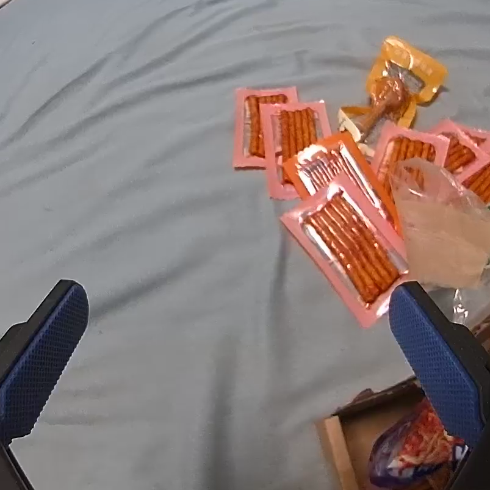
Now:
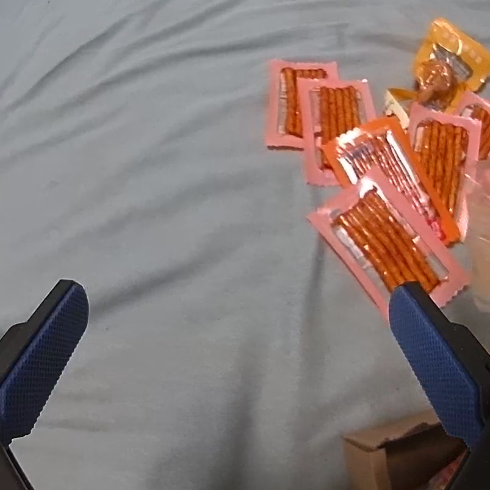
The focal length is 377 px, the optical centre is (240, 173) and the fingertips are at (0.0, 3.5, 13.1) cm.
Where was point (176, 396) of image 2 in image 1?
[163, 389]
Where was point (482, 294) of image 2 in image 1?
[418, 276]
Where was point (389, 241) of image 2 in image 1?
[352, 238]
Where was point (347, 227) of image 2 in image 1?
[315, 227]
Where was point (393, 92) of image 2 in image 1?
[346, 110]
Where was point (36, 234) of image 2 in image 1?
[34, 253]
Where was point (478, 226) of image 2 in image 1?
[406, 217]
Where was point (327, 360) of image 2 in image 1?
[295, 353]
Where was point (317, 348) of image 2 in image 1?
[284, 342]
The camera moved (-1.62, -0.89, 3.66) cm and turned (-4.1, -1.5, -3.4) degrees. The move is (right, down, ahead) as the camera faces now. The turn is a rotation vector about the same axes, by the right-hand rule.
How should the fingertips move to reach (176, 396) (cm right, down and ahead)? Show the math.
In image 1: (163, 389)
Lens distortion: noticeable, but triangulation still works here
Corrected for the turn = (163, 389) rotated by (4.1, 1.5, 3.4) degrees = (164, 349)
Shift in y = 349 - 396 = -47 px
Pixels from centre = 349 - 173 = 176 px
Depth = (focal length * move down - pixels from centre * move ahead) / shift = (377 * (-0.89) - 176 * 3.66) / (-47) = (-335.53 - 644.16) / (-47) = -979.69 / (-47) = 20.8 cm
Right of the camera ~ -4.1 cm
Down from the camera ~ 14.2 cm
From the fingertips = (right, down, depth) - fingertips = (-4.1, 14.2, 20.8) - (0.0, 3.5, 13.1) = (-4.1, 10.7, 7.7) cm
Would closing now pinch that exact spot? no
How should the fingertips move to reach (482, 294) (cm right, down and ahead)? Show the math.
In image 1: (418, 276)
Lens distortion: too large to triangulate
Depth by eye ~ 14.4 cm
Right of the camera ~ 11.5 cm
Down from the camera ~ 5.7 cm
From the fingertips = (right, down, depth) - fingertips = (11.5, 5.7, 14.4) - (0.0, 3.5, 13.1) = (11.5, 2.2, 1.3) cm
Would closing now pinch that exact spot? no
